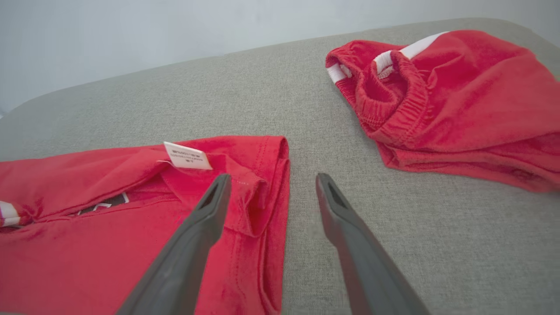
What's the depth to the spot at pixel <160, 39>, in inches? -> The depth is 19.8 inches.
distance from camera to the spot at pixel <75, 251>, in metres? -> The spot at pixel <75, 251> sits about 0.170 metres away.
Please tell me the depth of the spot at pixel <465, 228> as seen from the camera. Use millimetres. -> Roughly 133 millimetres from the viewpoint.
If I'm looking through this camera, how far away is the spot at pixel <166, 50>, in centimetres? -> I'd say 52.5 centimetres.
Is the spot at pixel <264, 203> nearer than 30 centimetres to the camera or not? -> yes
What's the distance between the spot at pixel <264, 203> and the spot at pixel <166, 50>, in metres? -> My estimate is 0.549 metres.
